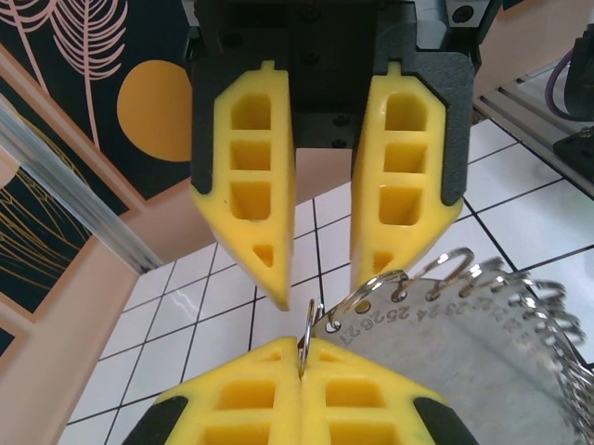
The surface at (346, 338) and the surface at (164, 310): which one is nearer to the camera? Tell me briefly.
the surface at (346, 338)

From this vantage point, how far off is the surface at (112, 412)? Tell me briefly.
Roughly 47.7 cm.

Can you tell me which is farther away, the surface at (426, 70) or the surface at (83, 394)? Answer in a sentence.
I think the surface at (83, 394).

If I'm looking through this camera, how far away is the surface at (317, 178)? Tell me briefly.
Looks like 70.0 cm.

